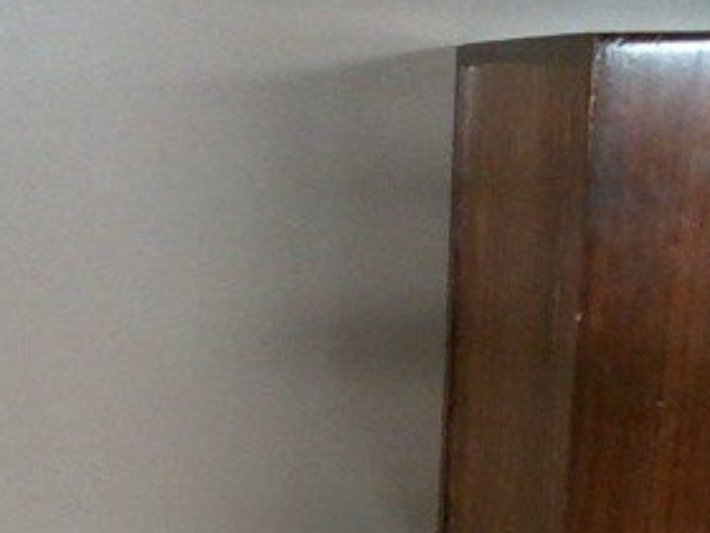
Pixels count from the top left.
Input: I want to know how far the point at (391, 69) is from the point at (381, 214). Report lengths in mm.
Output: 88 millimeters
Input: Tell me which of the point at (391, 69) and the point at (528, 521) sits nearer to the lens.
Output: the point at (528, 521)
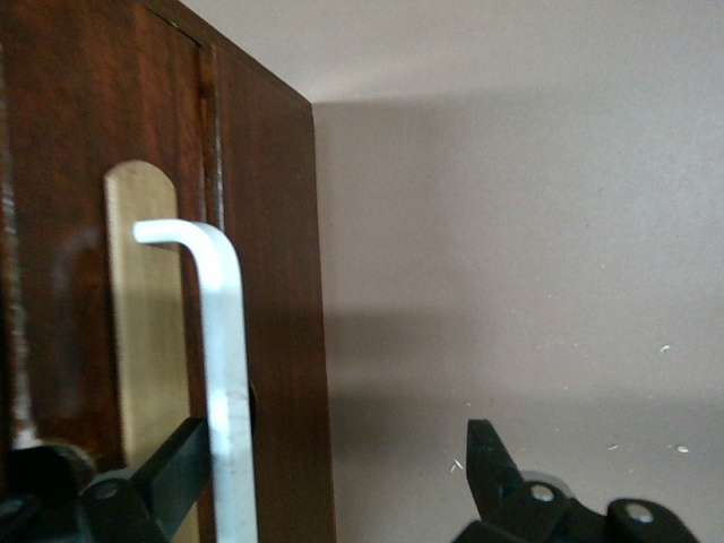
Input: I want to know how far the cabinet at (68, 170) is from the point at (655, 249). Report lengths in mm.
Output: 262 millimeters
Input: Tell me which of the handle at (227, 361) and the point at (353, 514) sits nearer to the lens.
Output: the handle at (227, 361)
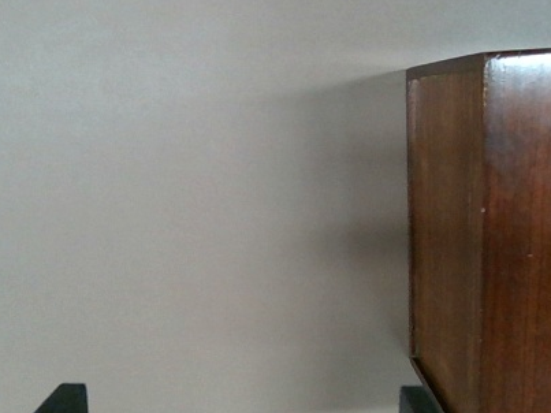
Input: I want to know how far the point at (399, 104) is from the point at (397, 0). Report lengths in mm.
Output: 110 millimeters
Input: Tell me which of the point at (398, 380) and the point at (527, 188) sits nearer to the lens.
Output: the point at (527, 188)
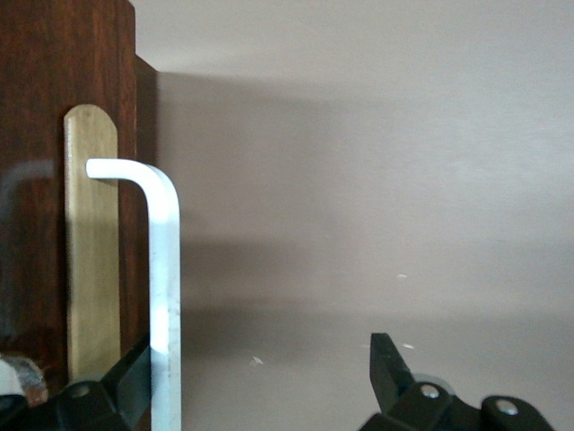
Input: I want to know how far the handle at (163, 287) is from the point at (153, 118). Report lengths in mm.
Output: 202 millimeters
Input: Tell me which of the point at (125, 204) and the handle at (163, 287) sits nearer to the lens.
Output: the handle at (163, 287)
